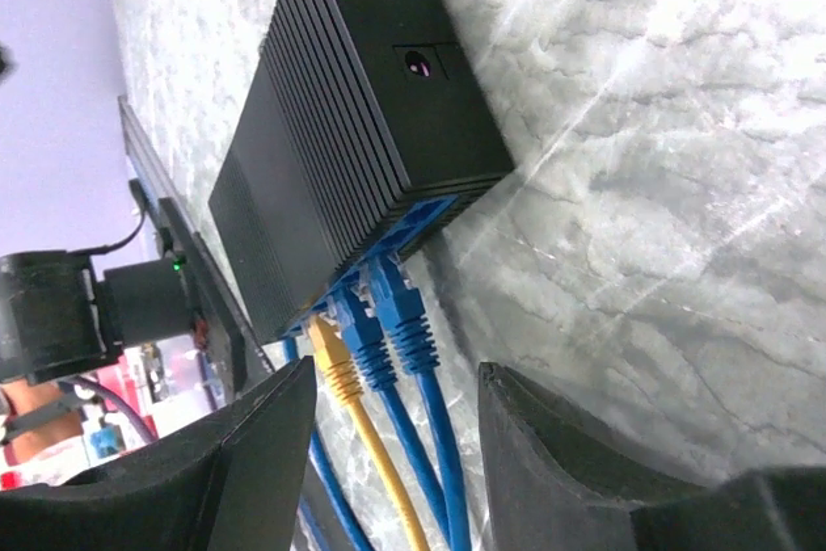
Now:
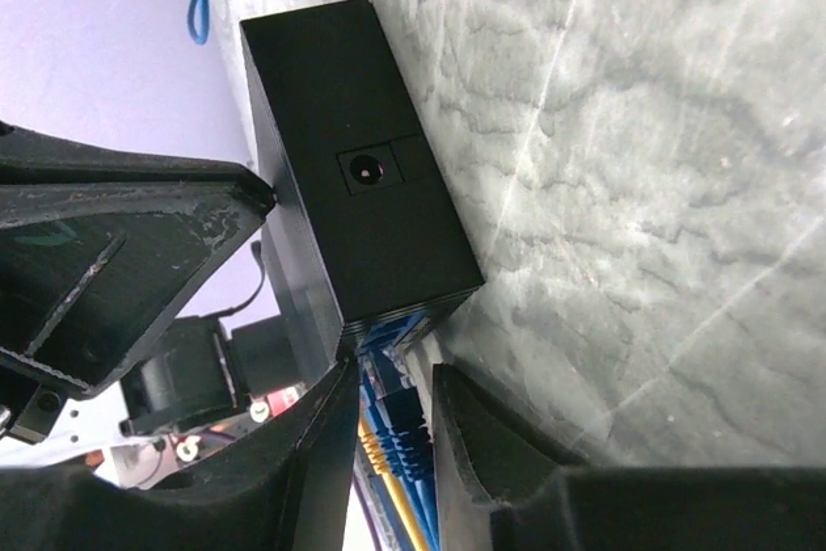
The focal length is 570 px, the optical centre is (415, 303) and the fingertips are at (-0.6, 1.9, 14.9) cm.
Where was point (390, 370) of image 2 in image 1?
[393, 272]
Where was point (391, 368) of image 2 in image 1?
[394, 270]
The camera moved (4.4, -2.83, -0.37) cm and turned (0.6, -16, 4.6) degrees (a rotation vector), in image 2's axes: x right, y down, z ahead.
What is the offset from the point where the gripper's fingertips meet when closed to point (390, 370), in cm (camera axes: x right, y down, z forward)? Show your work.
Match in image 1: (393, 272)
Lens distortion: small
With the camera's turn undone = (393, 272) rotated by (-0.6, 16, -4.6) degrees = (552, 273)
Disparity in x = 552 - 390 = 162 px
Pixels from centre = 552 - 415 = 137 px
Depth = (focal length * move right - pixels from centre * move ahead) / disparity = (570 * 4.4 - 137 * (-0.37)) / 162 = (2508 - (-50.69)) / 162 = 2558.69 / 162 = 15.8 cm
Right of the camera = (x - centre x) * depth / focal length = (390 - 415) * 15.8 / 570 = -0.7 cm
Down from the camera = (y - centre y) * depth / focal length = (370 - 303) * 15.8 / 570 = 1.9 cm
From the fingertips = (right, down, depth) - fingertips = (-0.7, 1.9, 15.8) - (-0.6, 1.9, 14.9) = (-0.1, 0.0, 0.9) cm
If I closed now, would that point be between the fingertips? maybe
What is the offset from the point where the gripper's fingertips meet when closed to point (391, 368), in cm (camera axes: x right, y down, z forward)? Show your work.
Match in image 1: (394, 270)
Lens distortion: small
With the camera's turn undone = (394, 270) rotated by (-0.6, 16, -4.6) degrees = (553, 270)
Disparity in x = 553 - 391 = 162 px
Pixels from centre = 553 - 415 = 138 px
Depth = (focal length * move right - pixels from centre * move ahead) / disparity = (570 * 4.4 - 138 * (-0.37)) / 162 = (2508 - (-51.06)) / 162 = 2559.06 / 162 = 15.8 cm
Right of the camera = (x - centre x) * depth / focal length = (391 - 415) * 15.8 / 570 = -0.7 cm
Down from the camera = (y - centre y) * depth / focal length = (368 - 303) * 15.8 / 570 = 1.8 cm
From the fingertips = (right, down, depth) - fingertips = (-0.7, 1.8, 15.8) - (-0.6, 1.9, 14.9) = (-0.1, -0.1, 0.9) cm
If I closed now, would that point be between the fingertips? maybe
